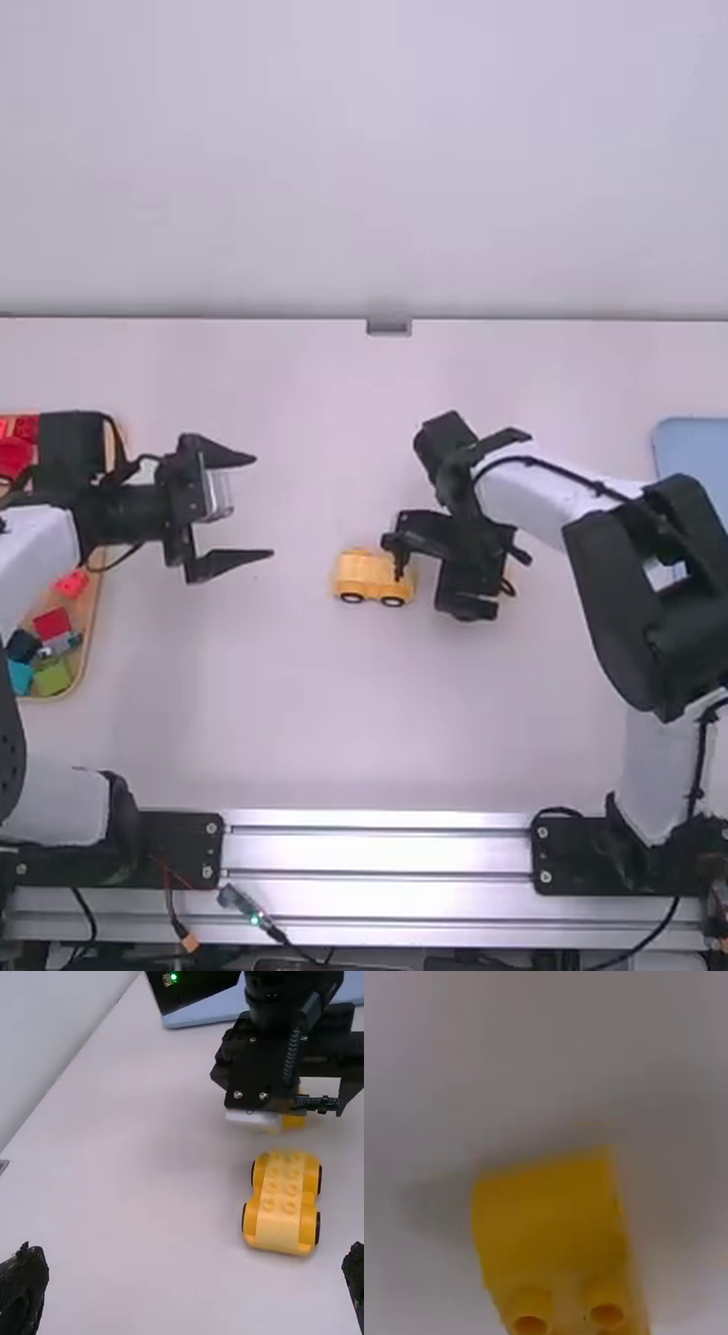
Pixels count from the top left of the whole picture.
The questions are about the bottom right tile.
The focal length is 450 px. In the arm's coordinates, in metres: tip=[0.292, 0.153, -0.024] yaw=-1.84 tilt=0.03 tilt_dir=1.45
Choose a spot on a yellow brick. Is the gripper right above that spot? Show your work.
Yellow brick: at (553, 1231)
Where the gripper would land: (540, 1257)
Error right in the picture ≈ 0.002 m
Error up in the picture ≈ 0.010 m
Picture right, in the arm's axes = (cos(yaw), sin(yaw)) = (cos(-1.84), sin(-1.84)) = (-0.266, -0.964)
Picture up, in the arm's axes = (-sin(yaw), cos(yaw)) = (0.964, -0.266)
Move = error right × picture right + error up × picture up = 0.002 × (-0.266, -0.964) + 0.010 × (0.964, -0.266) = (0.009, -0.005) m
Target = tip + move = (0.292, 0.153) + (0.009, -0.005) = (0.301, 0.148) m
Distance to move = √(0.009² + (-0.005)²) = 0.010 m
Lined up (within 0.02 m)? 0.010 < 0.02, so yes
